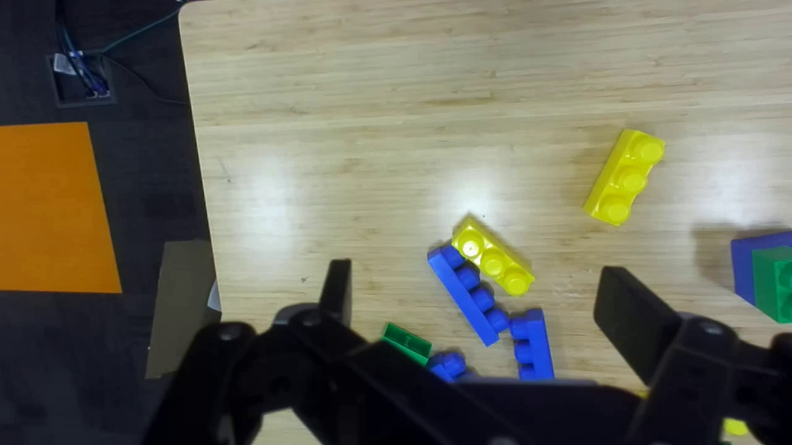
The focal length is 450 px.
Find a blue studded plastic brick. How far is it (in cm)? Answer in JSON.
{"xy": [529, 329], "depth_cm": 51.6}
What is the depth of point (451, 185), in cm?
53.2
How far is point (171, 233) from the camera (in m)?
1.772
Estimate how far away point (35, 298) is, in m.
1.971
